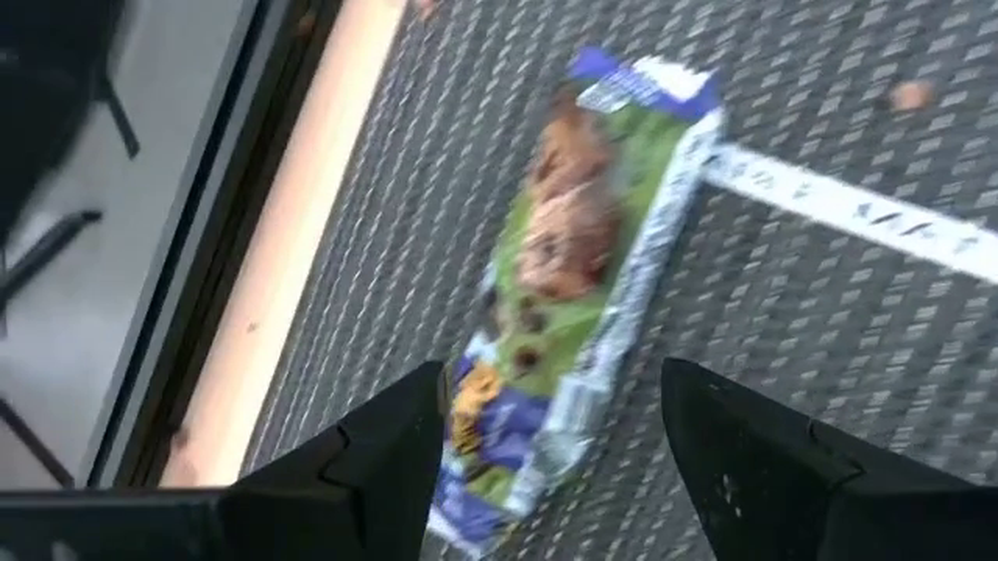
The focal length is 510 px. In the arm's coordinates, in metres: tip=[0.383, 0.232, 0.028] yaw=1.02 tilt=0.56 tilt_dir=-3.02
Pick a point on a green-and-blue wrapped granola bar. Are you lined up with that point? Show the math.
Green-and-blue wrapped granola bar: at (577, 289)
Spot straight below the gripper: (566, 369)
Error right in the picture ~ 0.004 m
Error up in the picture ~ 0.019 m
Picture right, in the arm's axes = (cos(yaw), sin(yaw)) = (cos(1.02), sin(1.02)) = (0.523, 0.852)
Picture up, in the arm's axes = (-sin(yaw), cos(yaw)) = (-0.852, 0.523)
Move = error right * picture right + error up * picture up = 0.004 * (0.523, 0.852) + 0.019 * (-0.852, 0.523) = (-0.014, 0.013) m
Target = tip + move = (0.383, 0.232) + (-0.014, 0.013) = (0.369, 0.245) m
Length of the move = sqrt((-0.014)**2 + 0.013**2) = 0.019 m
Lined up (within 0.02 m)? 0.019 < 0.02, so yes
